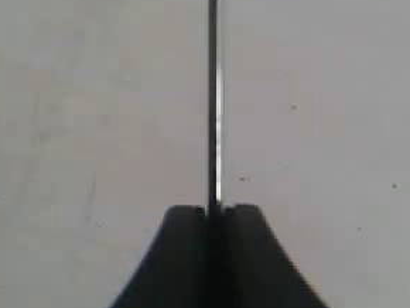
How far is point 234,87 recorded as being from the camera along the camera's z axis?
0.712 ft

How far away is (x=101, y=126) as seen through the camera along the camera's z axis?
21.2 cm

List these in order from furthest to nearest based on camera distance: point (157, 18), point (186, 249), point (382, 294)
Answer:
point (382, 294)
point (157, 18)
point (186, 249)

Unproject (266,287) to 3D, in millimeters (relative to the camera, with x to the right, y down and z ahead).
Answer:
(8, 17, 91)

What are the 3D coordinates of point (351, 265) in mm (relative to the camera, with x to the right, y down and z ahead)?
(47, 35, 230)

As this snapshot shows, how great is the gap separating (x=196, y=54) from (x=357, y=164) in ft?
0.21

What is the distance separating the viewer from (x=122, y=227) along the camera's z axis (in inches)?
8.53

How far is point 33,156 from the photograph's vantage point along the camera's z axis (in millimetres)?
209

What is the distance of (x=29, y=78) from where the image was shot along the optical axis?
206 millimetres

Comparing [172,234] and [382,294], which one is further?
[382,294]

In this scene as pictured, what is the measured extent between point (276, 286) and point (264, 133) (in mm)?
131

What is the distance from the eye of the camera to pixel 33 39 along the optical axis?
8.07 inches

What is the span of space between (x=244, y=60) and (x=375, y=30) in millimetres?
45

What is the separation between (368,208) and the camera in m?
0.23

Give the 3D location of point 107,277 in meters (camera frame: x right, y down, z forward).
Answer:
(-0.030, 0.037, 0.218)

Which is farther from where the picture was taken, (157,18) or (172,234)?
(157,18)

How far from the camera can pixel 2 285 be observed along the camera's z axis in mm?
213

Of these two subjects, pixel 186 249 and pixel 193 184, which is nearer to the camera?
pixel 186 249

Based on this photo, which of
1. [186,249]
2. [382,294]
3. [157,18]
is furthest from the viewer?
[382,294]

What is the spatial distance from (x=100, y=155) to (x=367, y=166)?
8.5cm

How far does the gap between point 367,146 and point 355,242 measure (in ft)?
0.10

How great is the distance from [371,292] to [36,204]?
0.11m

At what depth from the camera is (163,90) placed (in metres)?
0.21
